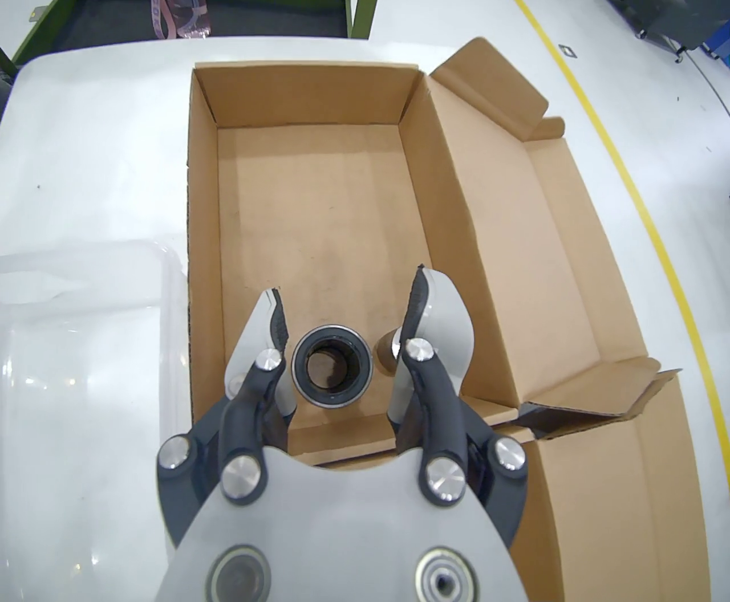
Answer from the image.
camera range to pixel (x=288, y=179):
11.0 in
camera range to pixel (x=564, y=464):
7.3 in
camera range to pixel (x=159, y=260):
5.9 in
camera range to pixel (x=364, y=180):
11.5 in
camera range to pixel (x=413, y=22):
52.5 in
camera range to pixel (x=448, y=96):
10.7 in
